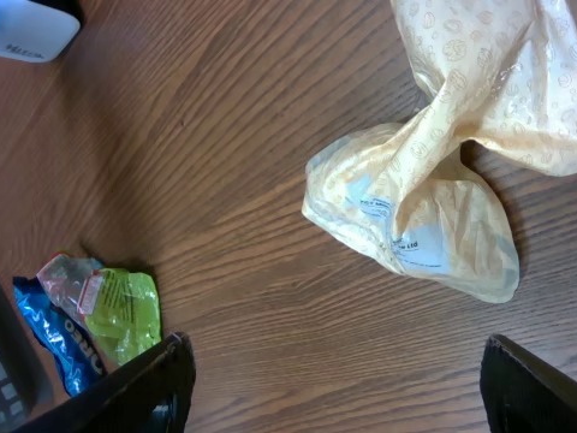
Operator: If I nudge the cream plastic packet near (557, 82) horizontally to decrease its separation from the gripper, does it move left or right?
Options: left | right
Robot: left
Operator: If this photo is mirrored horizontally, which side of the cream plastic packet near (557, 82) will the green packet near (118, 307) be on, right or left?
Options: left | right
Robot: right
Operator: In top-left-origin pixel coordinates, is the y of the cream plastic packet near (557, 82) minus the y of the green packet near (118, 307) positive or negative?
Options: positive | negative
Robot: negative
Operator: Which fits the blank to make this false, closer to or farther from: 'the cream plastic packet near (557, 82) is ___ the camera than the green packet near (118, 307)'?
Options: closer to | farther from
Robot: farther from
